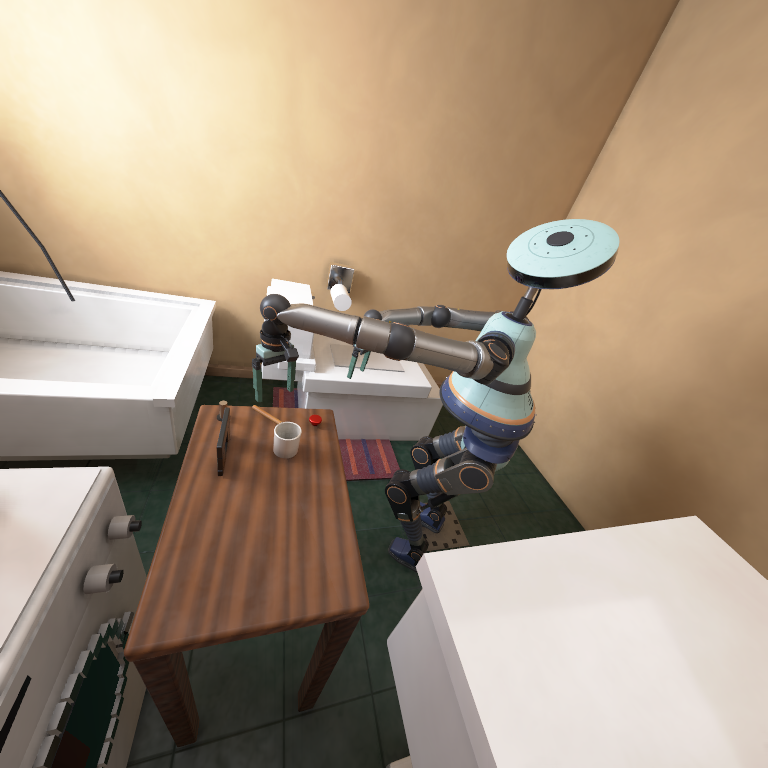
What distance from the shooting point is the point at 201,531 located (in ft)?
2.125

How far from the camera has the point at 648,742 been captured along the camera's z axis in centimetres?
36.1

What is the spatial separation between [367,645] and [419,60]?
2.666 metres

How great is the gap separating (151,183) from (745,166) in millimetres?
2804

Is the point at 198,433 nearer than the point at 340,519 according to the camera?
No

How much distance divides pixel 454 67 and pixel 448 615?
2.299m

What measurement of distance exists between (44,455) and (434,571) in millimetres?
1619

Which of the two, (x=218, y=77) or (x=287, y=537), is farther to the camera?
(x=218, y=77)

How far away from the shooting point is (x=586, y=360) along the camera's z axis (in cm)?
205.0

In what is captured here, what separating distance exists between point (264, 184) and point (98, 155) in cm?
73.7

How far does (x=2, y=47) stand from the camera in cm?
124.8

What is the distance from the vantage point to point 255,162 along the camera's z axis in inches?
64.96

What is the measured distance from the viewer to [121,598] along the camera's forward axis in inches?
29.50

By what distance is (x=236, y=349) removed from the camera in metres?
2.234

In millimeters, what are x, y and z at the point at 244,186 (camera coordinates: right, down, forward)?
(-753, -1066, 1698)

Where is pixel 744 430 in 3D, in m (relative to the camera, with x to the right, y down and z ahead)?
(1.554, 0.201, 1.357)

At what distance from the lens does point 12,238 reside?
5.219 ft

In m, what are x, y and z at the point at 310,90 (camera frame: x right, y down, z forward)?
(-0.360, -1.436, 1.540)

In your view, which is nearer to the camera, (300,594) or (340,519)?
(300,594)

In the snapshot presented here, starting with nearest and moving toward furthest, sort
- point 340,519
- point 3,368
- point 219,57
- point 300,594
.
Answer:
point 300,594 < point 340,519 < point 219,57 < point 3,368

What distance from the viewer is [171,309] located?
1.833m

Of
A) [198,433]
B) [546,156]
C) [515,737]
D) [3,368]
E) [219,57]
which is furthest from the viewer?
[546,156]

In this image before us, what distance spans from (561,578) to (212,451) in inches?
31.49
